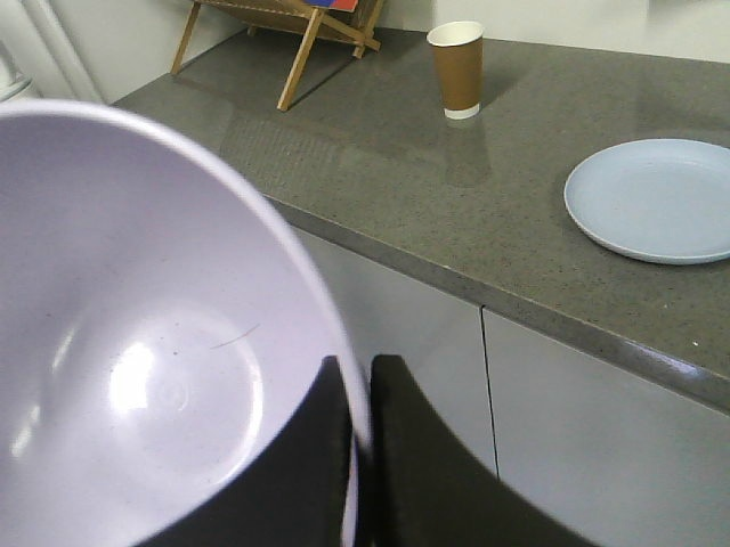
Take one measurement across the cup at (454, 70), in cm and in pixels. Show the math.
Real span ≈ 6.9 cm
Endpoints: (436, 70), (480, 70)
Span in the image = 480 - 436 = 44 px
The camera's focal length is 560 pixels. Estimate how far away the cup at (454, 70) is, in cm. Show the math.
Depth = focal length * real span / span in the image = 560 * 6.9 / 44 = 87.8 cm
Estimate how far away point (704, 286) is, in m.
0.584
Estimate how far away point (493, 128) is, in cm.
89.5
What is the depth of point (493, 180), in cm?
79.2
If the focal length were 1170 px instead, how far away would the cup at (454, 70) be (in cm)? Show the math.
Depth = focal length * real span / span in the image = 1170 * 6.9 / 44 = 183.5 cm
